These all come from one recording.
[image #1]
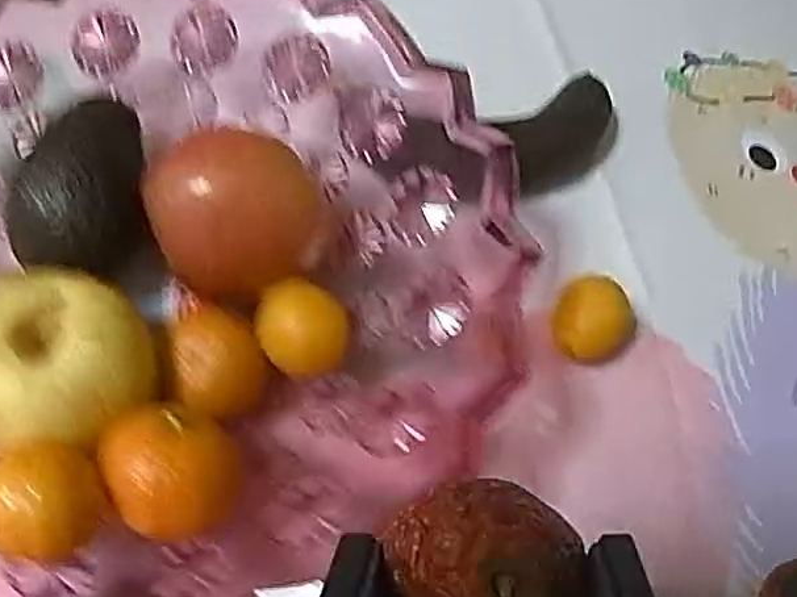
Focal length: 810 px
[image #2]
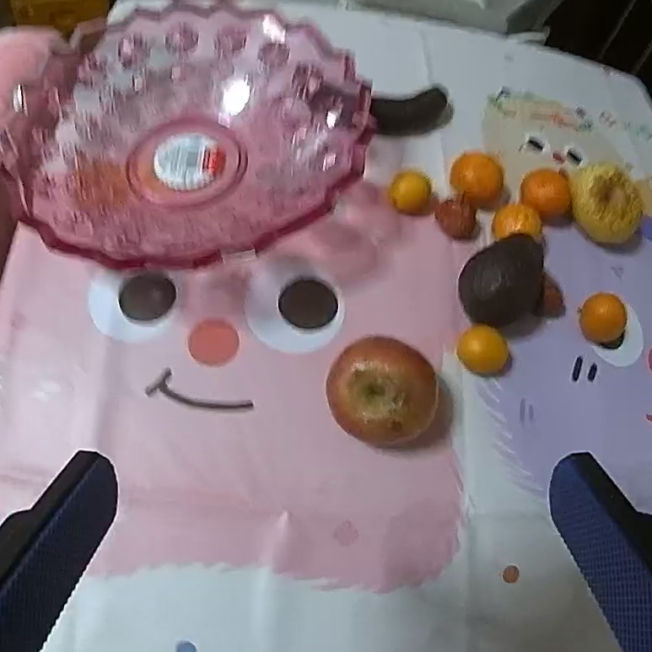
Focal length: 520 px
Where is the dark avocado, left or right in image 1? Left.
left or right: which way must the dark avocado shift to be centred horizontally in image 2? Left.
